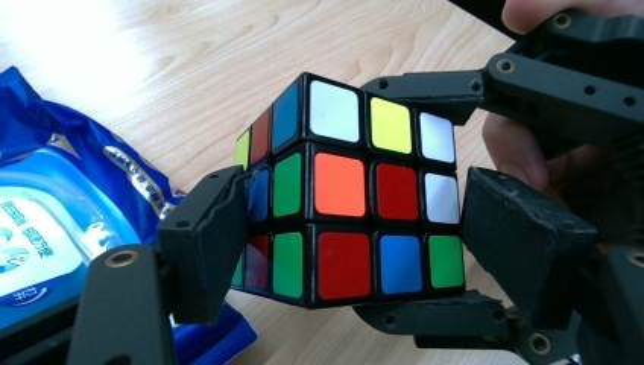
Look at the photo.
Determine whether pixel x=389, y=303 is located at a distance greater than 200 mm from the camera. no
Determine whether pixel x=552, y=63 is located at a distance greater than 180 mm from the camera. no
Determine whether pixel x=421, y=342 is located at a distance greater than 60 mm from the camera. yes
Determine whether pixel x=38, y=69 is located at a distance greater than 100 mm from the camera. yes
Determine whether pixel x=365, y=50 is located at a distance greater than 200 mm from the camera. yes
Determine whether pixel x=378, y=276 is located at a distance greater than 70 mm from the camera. yes
